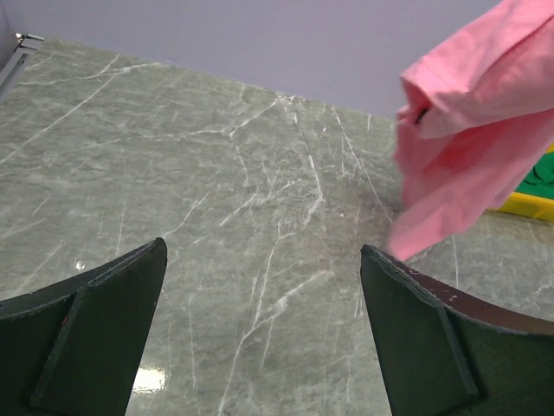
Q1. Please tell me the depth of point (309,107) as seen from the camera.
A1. 68.0 cm

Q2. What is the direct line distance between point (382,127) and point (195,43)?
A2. 41.0 cm

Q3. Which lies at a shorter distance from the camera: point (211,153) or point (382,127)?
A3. point (211,153)

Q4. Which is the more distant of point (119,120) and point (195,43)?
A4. point (195,43)

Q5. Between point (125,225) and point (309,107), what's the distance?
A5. 42.9 cm

